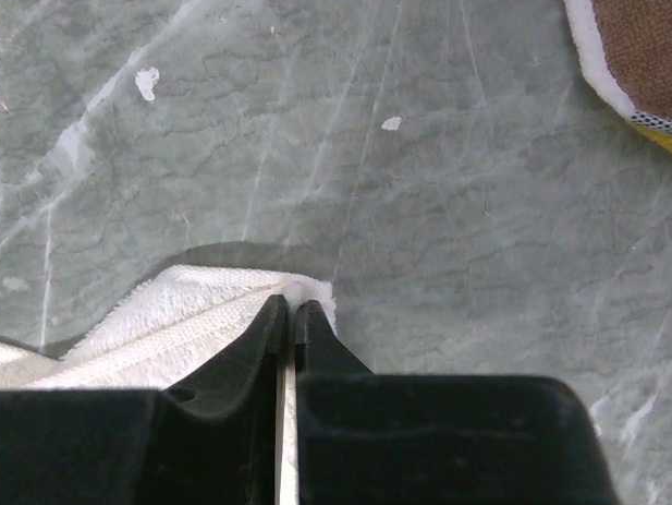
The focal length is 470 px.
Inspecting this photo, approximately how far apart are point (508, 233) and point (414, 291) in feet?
0.116

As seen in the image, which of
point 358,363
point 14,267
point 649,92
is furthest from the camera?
point 14,267

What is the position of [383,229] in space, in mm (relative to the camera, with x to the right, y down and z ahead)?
(15, -7, 155)

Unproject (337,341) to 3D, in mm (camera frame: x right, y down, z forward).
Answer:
(0, 19, 102)

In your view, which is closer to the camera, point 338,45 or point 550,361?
point 338,45

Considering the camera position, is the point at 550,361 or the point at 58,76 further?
the point at 550,361

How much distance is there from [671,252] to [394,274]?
89 mm

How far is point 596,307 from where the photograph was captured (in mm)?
162

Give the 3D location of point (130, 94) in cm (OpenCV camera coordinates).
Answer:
(-6.4, -4.9, 14.3)

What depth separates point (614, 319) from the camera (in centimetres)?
16.3

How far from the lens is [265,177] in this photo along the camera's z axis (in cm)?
15.0

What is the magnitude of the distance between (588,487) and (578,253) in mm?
141

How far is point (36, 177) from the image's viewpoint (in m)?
0.151

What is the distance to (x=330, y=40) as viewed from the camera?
139 mm

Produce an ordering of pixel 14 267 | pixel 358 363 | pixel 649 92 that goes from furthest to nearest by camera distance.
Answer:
pixel 14 267, pixel 649 92, pixel 358 363

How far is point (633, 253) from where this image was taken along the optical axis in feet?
0.512

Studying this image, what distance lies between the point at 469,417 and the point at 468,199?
0.127 metres

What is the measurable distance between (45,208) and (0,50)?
50 mm

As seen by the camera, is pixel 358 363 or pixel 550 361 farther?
pixel 550 361

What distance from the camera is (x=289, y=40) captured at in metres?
0.139

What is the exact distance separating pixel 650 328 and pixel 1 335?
0.753ft

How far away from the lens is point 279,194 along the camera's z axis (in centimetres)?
15.2

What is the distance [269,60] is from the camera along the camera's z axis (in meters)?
0.140
